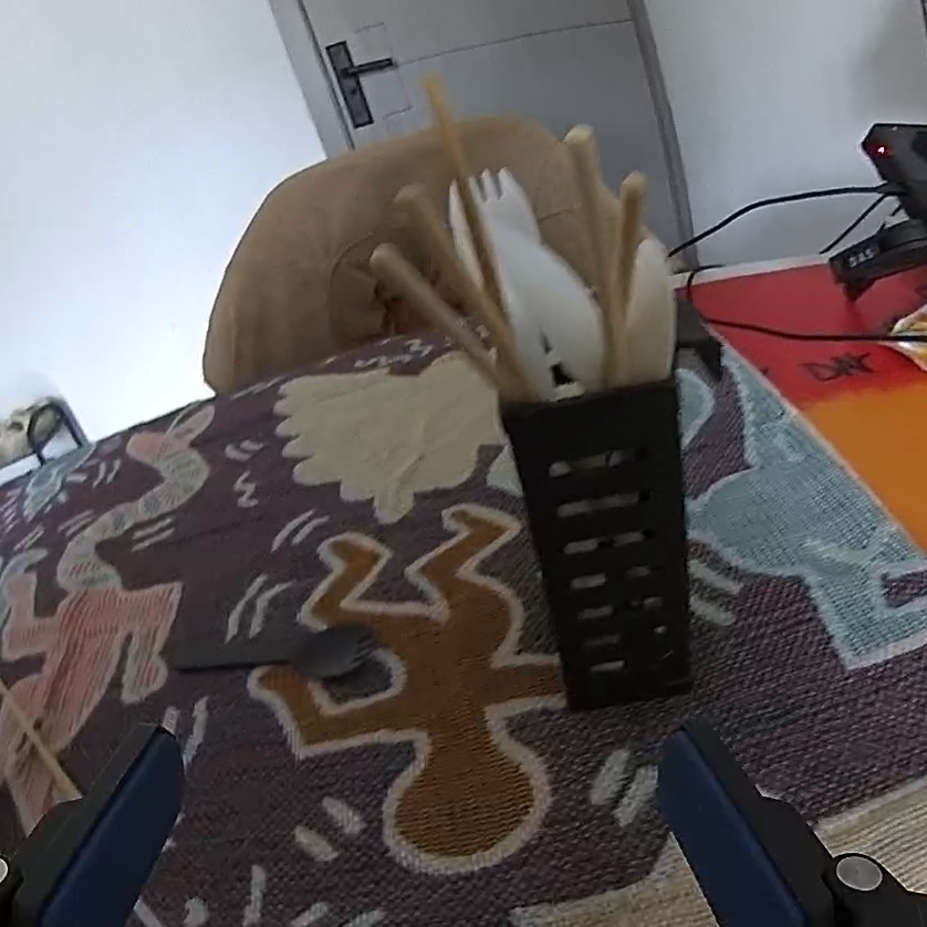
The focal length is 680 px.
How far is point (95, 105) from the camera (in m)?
1.291
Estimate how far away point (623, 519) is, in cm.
17.4
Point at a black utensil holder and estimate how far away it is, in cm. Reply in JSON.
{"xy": [602, 474], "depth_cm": 16.6}
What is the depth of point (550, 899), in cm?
17.4
